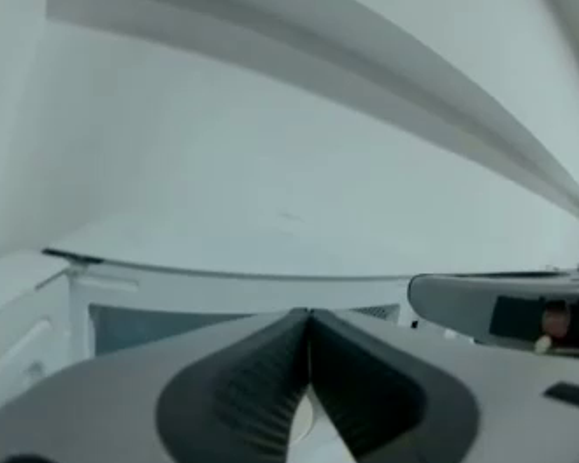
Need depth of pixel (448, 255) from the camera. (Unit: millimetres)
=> Pixel (448, 255) sits about 839 mm away.
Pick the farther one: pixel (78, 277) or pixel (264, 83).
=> That's pixel (264, 83).
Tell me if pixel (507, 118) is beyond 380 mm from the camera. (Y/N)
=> Y
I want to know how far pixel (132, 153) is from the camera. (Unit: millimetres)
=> Depth: 436 mm.
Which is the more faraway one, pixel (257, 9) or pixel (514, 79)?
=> Pixel (514, 79).
